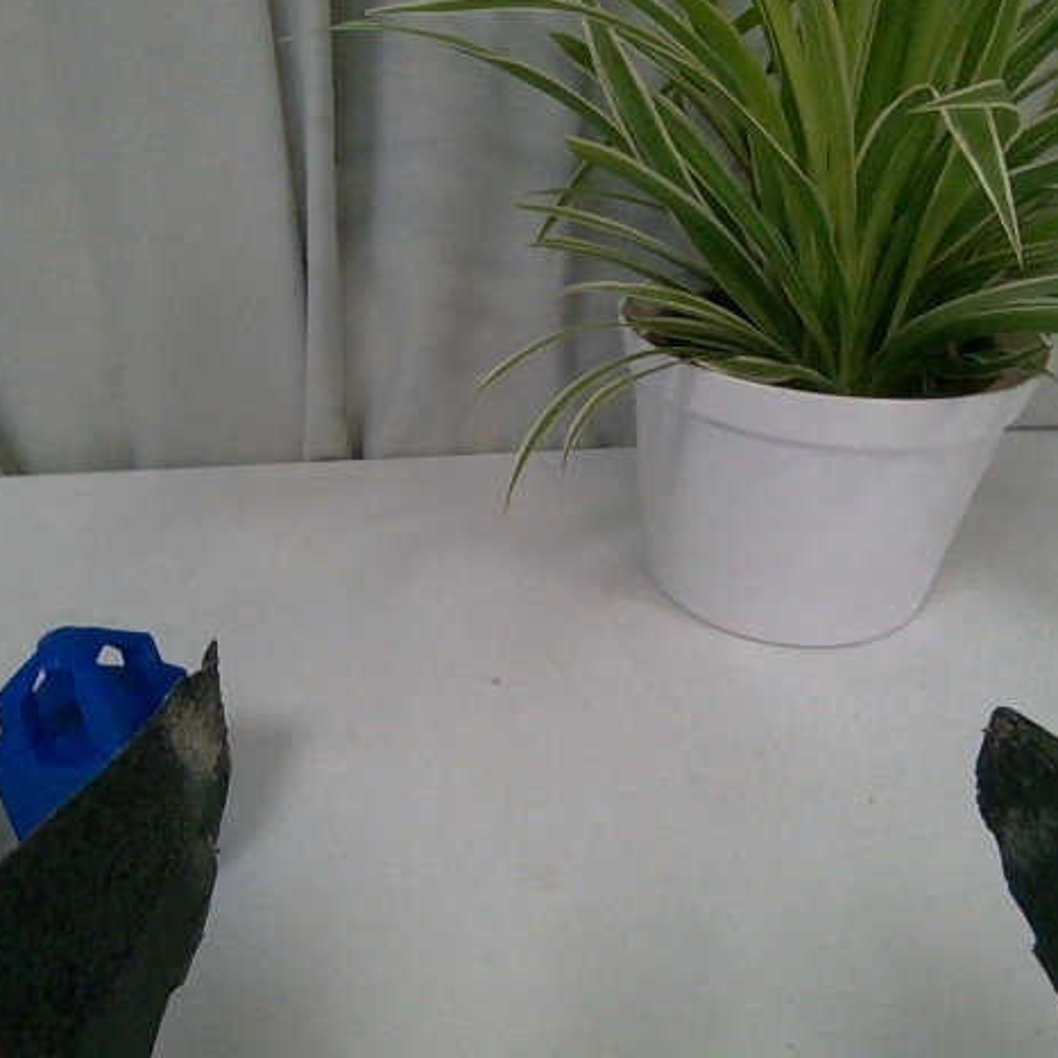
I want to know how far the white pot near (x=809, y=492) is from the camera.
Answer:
around 358 mm
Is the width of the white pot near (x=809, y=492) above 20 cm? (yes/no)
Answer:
no
